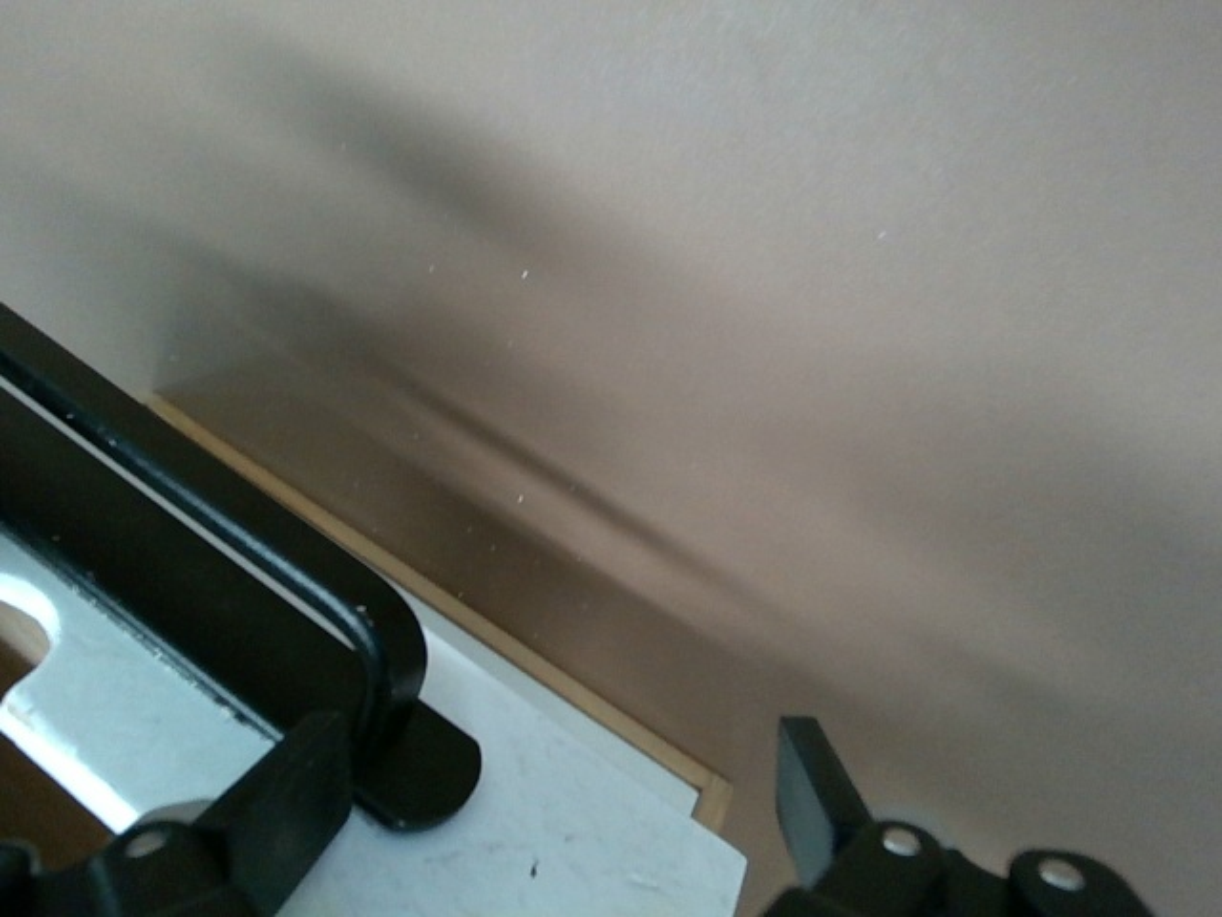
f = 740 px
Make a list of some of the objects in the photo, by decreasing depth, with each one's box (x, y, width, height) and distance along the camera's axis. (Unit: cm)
- white board: [0, 537, 745, 380], 16.4 cm
- black metal handle: [0, 306, 479, 521], 15.4 cm

